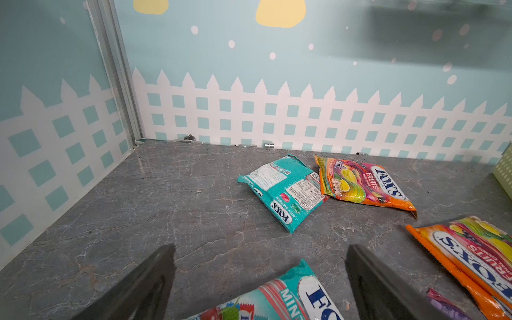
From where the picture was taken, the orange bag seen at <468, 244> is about 259 mm away.
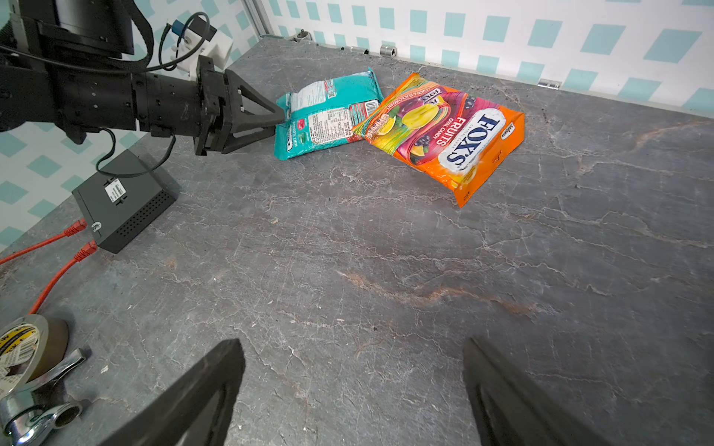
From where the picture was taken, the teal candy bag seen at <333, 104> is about 364 mm away.
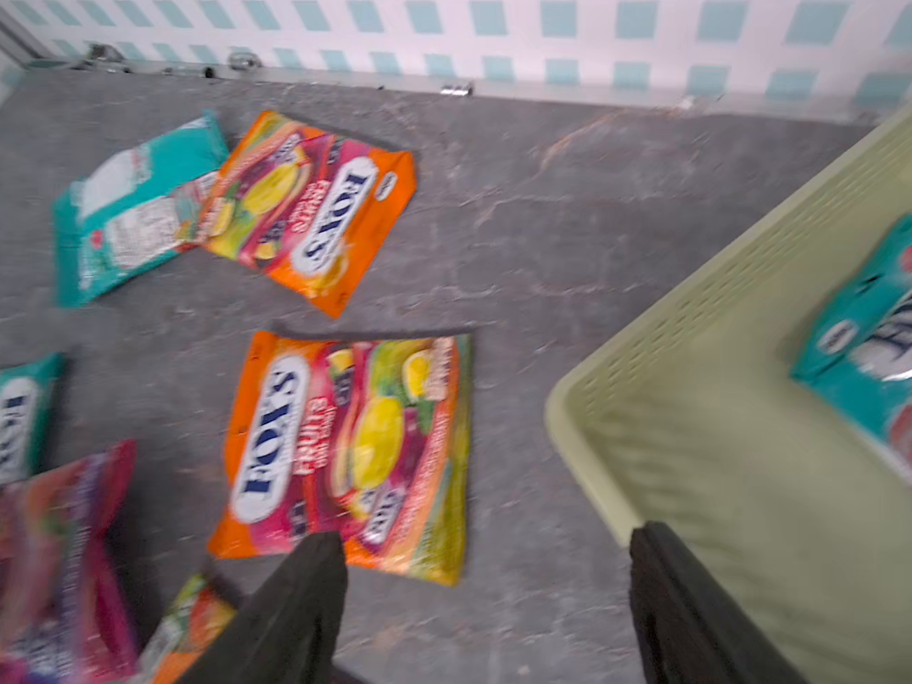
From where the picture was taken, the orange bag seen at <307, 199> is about 373 mm away.
